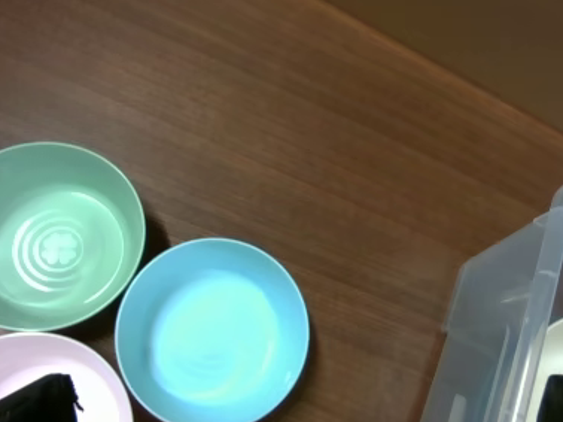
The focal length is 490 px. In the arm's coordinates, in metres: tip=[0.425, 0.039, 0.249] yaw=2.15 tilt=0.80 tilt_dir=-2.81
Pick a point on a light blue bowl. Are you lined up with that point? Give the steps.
Light blue bowl: at (212, 331)
Going straight down, the gripper lands at: (217, 387)
Offset right in the image: about -0.006 m
Offset up in the image: about 0.039 m
Image right, in the arm's axes = (cos(yaw), sin(yaw)) = (cos(2.15), sin(2.15)) = (-0.547, 0.837)
Image up, in the arm's axes = (-sin(yaw), cos(yaw)) = (-0.837, -0.547)
Move = offset right * image right + offset up * image up = -0.006 * (-0.547, 0.837) + 0.039 * (-0.837, -0.547) = (-0.029, -0.026) m
Target = tip + move = (0.425, 0.039) + (-0.029, -0.026) = (0.396, 0.013) m
Length of the move = sqrt((-0.029)^2 + (-0.026)^2) = 0.039 m
Lined up (within 0.02 m)? 0.039 >= 0.02, so no
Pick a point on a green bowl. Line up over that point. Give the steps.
Green bowl: at (36, 236)
Going straight down, the gripper lands at: (217, 387)
Offset right in the image: about -0.132 m
Offset up in the image: about 0.100 m
Image right, in the arm's axes = (cos(yaw), sin(yaw)) = (cos(2.15), sin(2.15)) = (-0.547, 0.837)
Image up, in the arm's axes = (-sin(yaw), cos(yaw)) = (-0.837, -0.547)
Move = offset right * image right + offset up * image up = -0.132 * (-0.547, 0.837) + 0.100 * (-0.837, -0.547) = (-0.011, -0.165) m
Target = tip + move = (0.425, 0.039) + (-0.011, -0.165) = (0.414, -0.126) m
Length of the move = sqrt((-0.011)^2 + (-0.165)^2) = 0.165 m
Lined up already (within 0.02 m)? 0.165 >= 0.02, so no
